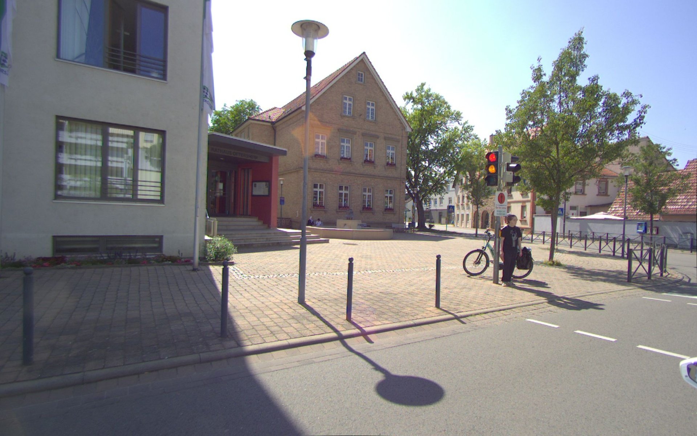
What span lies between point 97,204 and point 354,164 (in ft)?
81.5

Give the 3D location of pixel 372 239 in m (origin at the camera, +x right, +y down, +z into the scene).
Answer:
(1.15, 0.99, 19.49)

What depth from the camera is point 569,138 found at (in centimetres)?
1177

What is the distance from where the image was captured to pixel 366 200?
4012 cm

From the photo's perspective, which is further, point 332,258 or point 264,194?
point 264,194

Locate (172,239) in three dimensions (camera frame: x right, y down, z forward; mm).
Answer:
(-4987, 521, 10002)

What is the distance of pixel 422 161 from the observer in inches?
1811

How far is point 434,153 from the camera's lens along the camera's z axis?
39.6 metres

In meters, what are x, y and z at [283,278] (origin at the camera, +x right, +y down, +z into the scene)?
(-1.49, 1.22, 7.88)

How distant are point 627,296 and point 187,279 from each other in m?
9.13

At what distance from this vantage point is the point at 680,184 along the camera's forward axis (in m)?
28.1

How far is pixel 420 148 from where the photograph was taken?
39963mm

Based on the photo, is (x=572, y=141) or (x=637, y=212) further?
(x=637, y=212)

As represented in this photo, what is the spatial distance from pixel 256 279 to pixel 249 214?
11.2 m

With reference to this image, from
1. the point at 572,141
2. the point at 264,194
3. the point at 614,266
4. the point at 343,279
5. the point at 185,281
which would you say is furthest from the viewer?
the point at 264,194

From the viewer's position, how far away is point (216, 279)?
741cm

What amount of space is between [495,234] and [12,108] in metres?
11.7

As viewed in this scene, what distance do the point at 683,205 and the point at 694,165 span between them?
4.42 metres

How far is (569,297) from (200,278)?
298 inches

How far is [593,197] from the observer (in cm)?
4385

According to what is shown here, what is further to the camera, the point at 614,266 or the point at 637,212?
the point at 637,212

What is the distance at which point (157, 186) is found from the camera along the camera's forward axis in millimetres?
9991

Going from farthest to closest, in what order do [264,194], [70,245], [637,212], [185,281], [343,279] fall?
[637,212] → [264,194] → [70,245] → [343,279] → [185,281]
